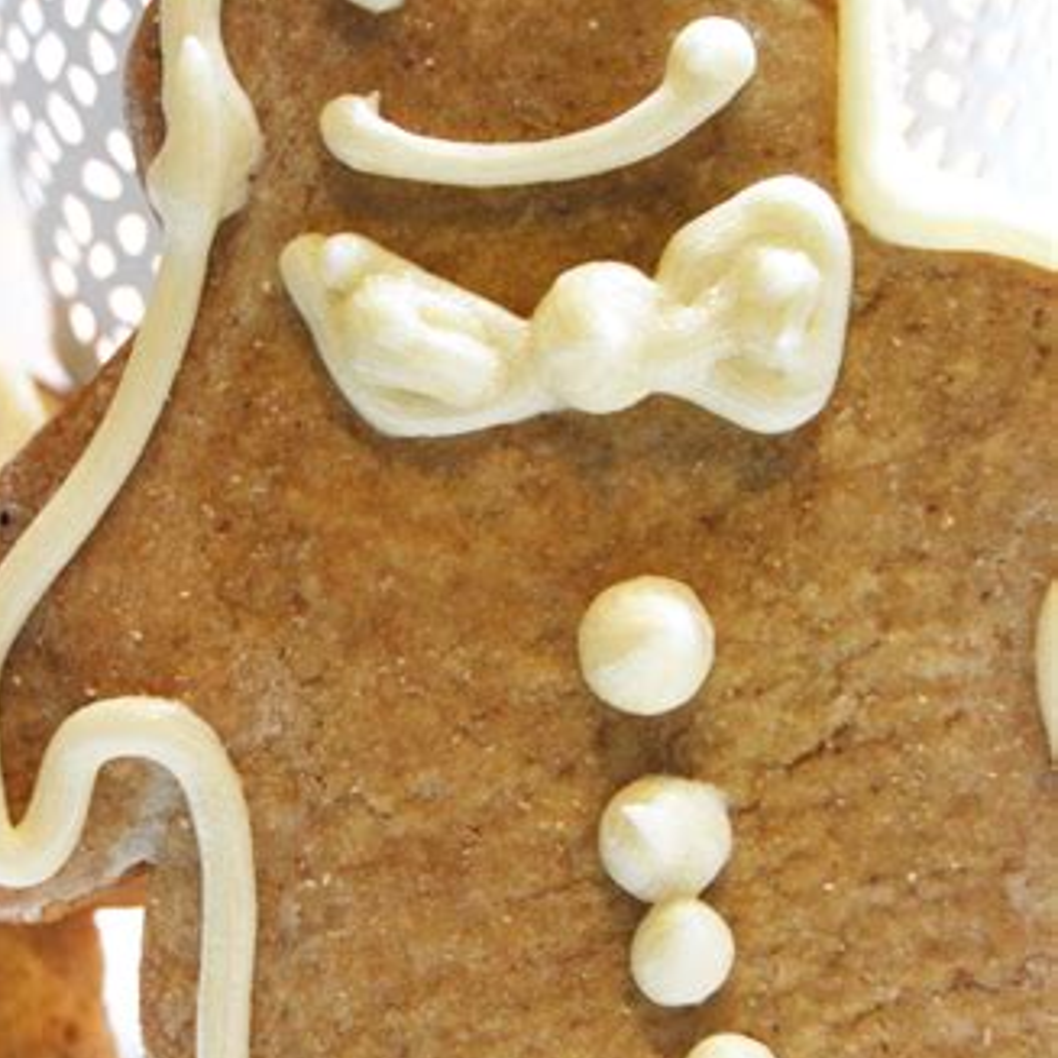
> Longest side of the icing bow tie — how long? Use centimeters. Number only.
3.3
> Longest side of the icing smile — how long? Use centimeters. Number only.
2.6
